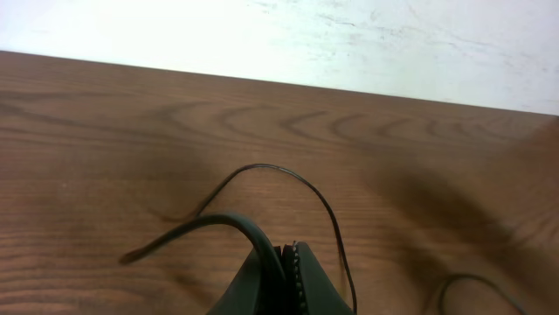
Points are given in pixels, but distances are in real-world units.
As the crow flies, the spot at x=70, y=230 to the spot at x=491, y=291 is 23.0 inches.
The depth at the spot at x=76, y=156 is 14.0 inches.
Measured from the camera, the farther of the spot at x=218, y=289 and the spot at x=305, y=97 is the spot at x=305, y=97.
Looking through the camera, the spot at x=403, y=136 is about 22.6 inches away.
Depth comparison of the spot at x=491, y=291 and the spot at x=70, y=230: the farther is the spot at x=491, y=291.
